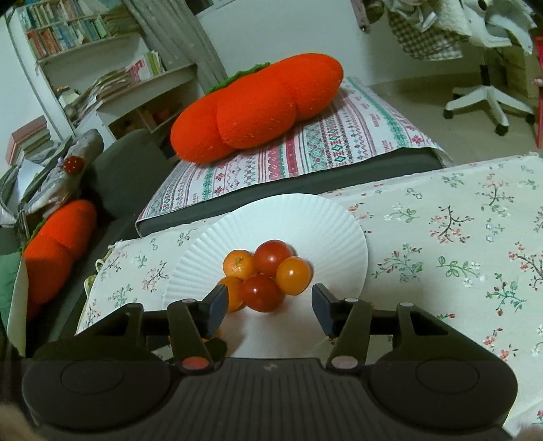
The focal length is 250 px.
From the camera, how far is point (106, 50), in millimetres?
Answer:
1109 millimetres
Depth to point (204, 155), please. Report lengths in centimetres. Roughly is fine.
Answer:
40 centimetres
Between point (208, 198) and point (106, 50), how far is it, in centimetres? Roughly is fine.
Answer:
171 centimetres
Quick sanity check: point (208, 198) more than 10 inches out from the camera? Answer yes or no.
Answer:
yes
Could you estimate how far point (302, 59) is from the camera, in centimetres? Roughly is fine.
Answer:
36 centimetres
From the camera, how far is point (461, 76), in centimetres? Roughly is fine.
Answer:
113 centimetres
